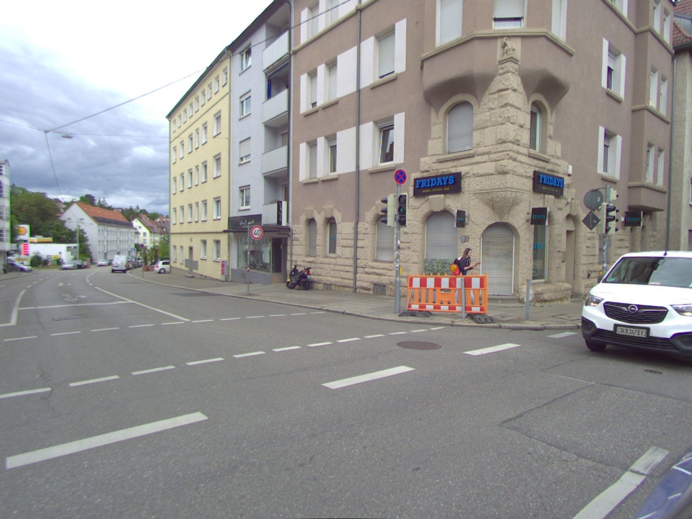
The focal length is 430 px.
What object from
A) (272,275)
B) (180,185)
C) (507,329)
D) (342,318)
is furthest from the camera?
(180,185)

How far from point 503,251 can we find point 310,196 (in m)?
9.91

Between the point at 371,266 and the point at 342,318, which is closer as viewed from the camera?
the point at 342,318

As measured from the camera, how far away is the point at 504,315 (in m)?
11.0

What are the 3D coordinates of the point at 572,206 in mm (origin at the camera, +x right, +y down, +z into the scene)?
(7946, -1807, 15104)

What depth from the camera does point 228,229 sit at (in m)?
28.1

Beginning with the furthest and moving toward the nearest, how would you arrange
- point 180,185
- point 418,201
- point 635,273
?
point 180,185
point 418,201
point 635,273

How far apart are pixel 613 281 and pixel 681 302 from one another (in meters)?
1.26

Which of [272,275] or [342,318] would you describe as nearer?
[342,318]

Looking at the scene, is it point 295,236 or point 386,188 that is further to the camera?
point 295,236

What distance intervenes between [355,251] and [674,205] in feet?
68.0

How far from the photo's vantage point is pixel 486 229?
525 inches

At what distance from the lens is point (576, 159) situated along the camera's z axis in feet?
49.9

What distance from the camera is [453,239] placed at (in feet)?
46.2

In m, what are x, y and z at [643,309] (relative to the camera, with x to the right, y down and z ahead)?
(4.56, 0.73, 6.64)

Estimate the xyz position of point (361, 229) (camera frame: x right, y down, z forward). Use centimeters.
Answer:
(61, -117, 1736)

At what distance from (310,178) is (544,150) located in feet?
33.6

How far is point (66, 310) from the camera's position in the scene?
13.1 m

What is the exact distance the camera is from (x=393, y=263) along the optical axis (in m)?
15.9

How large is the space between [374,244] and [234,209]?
13810 millimetres

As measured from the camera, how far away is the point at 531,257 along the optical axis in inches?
523

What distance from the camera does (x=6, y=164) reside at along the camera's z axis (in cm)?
5525

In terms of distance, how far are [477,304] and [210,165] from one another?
25024mm
